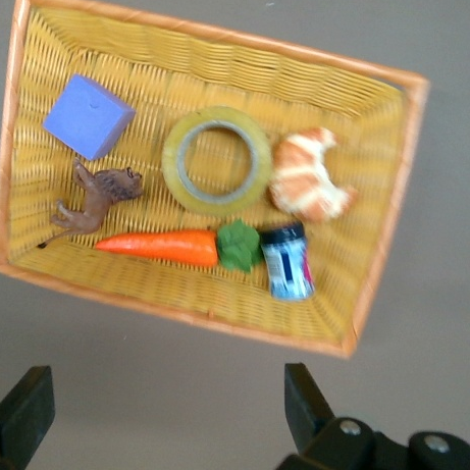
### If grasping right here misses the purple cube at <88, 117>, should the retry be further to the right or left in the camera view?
left

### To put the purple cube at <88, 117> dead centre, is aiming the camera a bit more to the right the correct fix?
no

